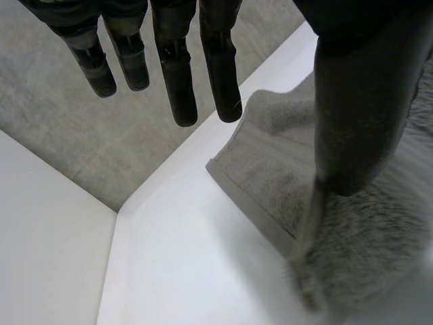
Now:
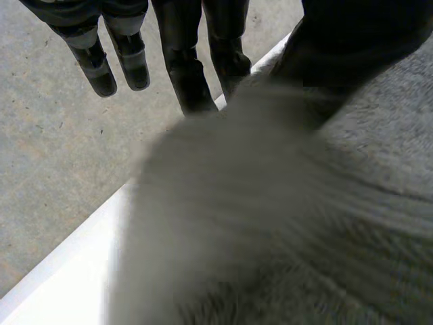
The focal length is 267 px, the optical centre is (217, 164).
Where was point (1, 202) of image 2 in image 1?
[123, 138]
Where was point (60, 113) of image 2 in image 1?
[154, 75]
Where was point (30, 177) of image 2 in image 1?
[138, 122]
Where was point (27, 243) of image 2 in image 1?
[139, 165]
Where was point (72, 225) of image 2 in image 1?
[165, 155]
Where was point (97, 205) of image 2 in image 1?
[180, 141]
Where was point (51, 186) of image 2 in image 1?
[151, 128]
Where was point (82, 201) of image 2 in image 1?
[171, 138]
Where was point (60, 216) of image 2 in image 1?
[157, 148]
